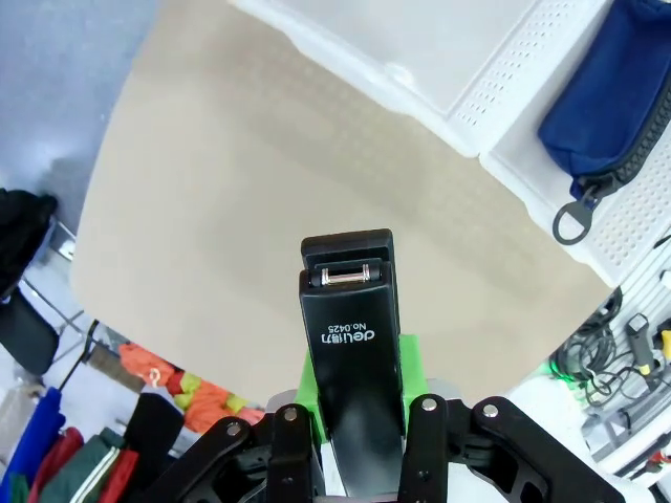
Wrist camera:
[request] I need to know: is the point at column 101, row 64 nearer the camera than the point at column 561, row 84 is? Answer in JSON.
[reply] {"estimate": false}
[request] Camera distance of the tan table at column 274, row 200, in inches? Answer in JSON.
[reply] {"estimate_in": 14}
[request] What's the z-distance of the point at column 165, row 101 from the camera, in inches? Answer in JSON.
[reply] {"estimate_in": 12}
[request] At what distance from the camera does the point at column 182, row 297 appear, in inches? Answer in JSON.
[reply] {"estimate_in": 16}
[request] Tell me the distance from the viewpoint to the point at column 550, row 330. Answer in inches. Answer in JSON.
[reply] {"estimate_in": 17}
